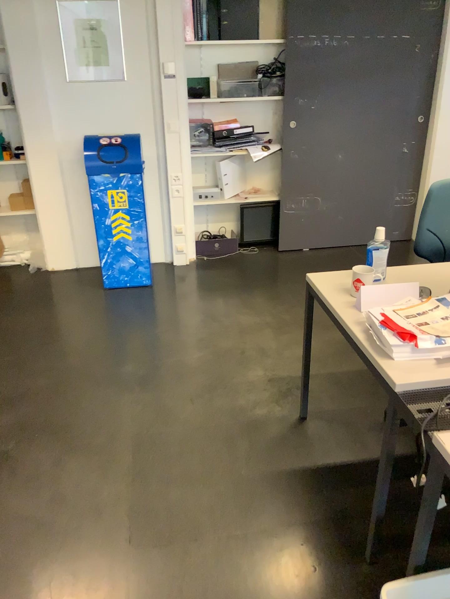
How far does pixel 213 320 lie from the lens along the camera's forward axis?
3.27 m

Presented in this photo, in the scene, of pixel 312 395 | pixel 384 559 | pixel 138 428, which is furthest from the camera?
pixel 312 395

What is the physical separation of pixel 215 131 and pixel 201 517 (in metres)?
3.08

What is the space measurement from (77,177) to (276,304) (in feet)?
5.96

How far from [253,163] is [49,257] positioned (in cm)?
190

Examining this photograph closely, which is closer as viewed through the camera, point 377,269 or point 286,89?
point 377,269

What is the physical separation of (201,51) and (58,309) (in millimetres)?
2258

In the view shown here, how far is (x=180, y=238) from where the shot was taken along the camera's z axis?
4.22 metres

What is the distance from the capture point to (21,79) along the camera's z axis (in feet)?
11.7

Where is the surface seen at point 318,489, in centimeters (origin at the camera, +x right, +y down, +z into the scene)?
(37, 77, 196)

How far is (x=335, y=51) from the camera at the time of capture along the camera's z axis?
3770 mm

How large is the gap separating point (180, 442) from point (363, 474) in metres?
0.79

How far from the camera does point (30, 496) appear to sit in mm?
1961

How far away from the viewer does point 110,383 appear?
2.64 m

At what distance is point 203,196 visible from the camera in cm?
435

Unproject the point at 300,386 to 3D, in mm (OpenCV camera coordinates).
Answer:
(345, 423, 2264)

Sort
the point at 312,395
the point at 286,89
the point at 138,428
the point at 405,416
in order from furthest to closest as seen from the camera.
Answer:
1. the point at 286,89
2. the point at 312,395
3. the point at 138,428
4. the point at 405,416

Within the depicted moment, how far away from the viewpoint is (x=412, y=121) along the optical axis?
162 inches

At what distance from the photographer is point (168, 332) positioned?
124 inches

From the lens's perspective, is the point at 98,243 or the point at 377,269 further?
the point at 98,243

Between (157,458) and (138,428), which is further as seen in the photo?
(138,428)

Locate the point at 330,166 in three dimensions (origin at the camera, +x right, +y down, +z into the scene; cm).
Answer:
(89, -106, 415)

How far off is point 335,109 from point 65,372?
2853 mm
